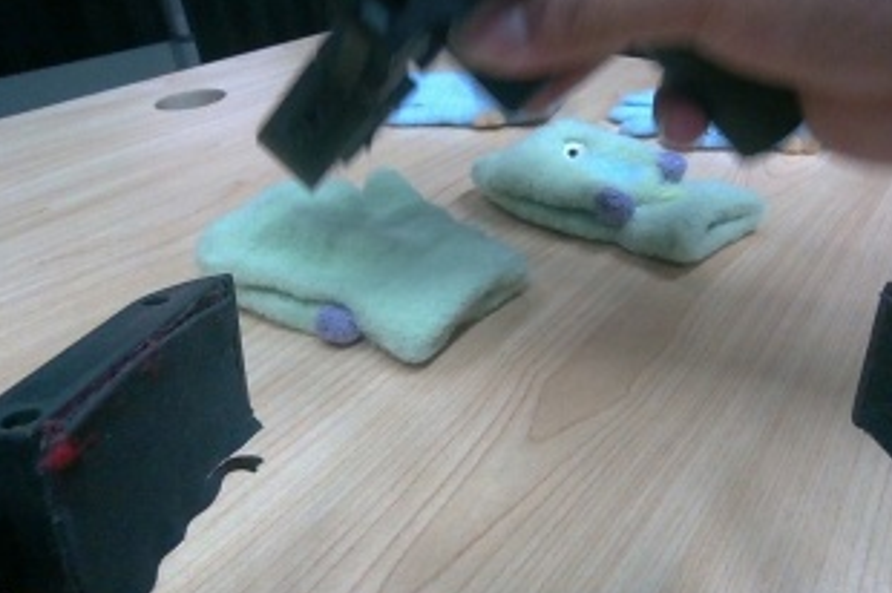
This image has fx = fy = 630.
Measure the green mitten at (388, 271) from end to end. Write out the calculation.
Actual size ≈ 10.1 cm
Opposite edges: (245, 207), (485, 314)
Size in pixels = sqrt((485 - 245)^2 + (314 - 207)^2) = 263 px
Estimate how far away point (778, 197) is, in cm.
28.9
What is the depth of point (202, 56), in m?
1.647
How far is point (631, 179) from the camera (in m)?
0.263
